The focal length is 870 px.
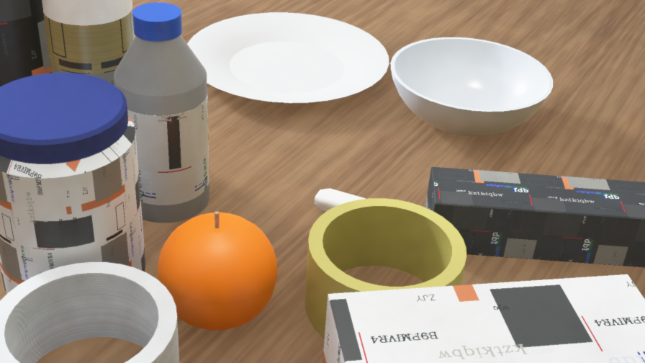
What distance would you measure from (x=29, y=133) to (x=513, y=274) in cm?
31.2

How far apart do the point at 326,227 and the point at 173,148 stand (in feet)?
0.387

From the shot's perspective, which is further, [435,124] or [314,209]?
[435,124]

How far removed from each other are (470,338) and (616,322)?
0.261 feet

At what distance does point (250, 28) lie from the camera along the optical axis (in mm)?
834

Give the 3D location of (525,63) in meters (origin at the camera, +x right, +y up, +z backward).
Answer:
(0.174, 0.101, -0.742)

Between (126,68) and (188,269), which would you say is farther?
(126,68)

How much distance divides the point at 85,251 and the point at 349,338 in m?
0.160

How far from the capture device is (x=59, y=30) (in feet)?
1.906

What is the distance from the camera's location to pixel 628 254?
0.572 meters

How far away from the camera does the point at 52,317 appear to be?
1.564ft

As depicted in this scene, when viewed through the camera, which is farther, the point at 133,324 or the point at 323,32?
the point at 323,32

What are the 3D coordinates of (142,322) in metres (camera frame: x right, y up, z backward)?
(-0.100, -0.078, -0.481)

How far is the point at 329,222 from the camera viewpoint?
52.1cm

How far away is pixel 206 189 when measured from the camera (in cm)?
60.3

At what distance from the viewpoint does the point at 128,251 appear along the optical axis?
0.505m

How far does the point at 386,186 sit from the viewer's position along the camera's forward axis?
643 millimetres
